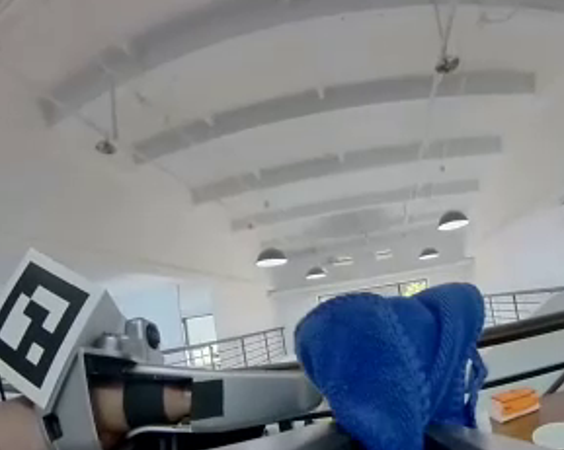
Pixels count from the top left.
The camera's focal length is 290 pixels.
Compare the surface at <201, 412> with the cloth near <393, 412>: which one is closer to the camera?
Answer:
cloth near <393, 412>
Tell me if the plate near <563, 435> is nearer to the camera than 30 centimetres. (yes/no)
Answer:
no
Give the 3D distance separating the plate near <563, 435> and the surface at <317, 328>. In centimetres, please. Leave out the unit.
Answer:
89.3
